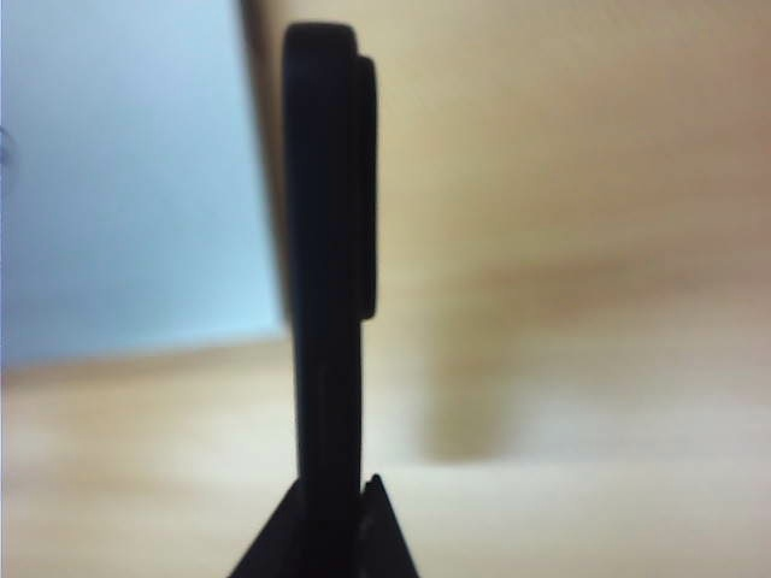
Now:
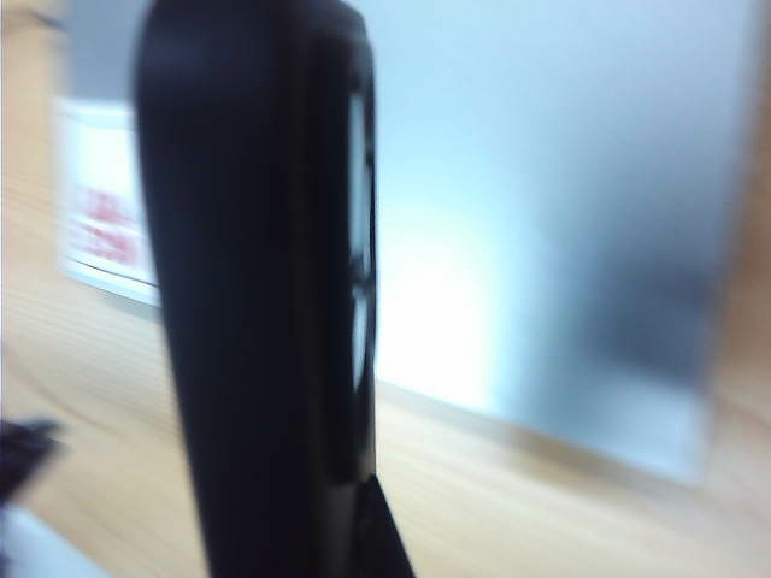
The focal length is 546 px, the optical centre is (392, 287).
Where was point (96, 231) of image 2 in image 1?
out of view
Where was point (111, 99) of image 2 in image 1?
out of view
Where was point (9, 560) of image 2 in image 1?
out of view
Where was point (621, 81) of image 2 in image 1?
[181, 94]
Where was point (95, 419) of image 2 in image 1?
out of view
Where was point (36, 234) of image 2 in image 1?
out of view
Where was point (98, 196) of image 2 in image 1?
out of view
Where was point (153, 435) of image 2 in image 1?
out of view
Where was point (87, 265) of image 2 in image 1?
out of view
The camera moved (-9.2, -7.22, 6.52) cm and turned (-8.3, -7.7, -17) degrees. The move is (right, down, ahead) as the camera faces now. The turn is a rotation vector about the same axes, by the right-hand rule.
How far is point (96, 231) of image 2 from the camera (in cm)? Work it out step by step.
In image 1: out of view, so can't triangulate
Depth by eye: about 29.6 cm
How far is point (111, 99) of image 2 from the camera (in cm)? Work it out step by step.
In image 1: out of view, so can't triangulate
Depth by eye: about 27.7 cm
